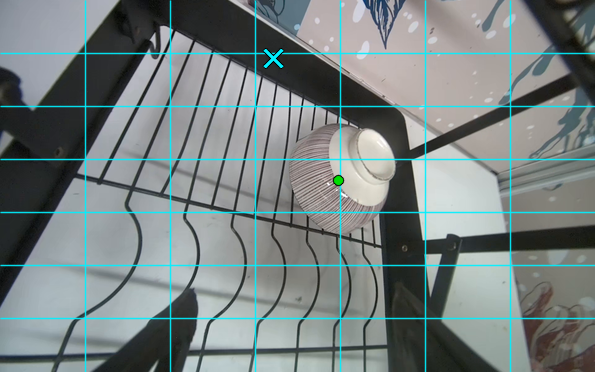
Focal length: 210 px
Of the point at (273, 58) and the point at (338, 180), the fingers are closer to the point at (338, 180).
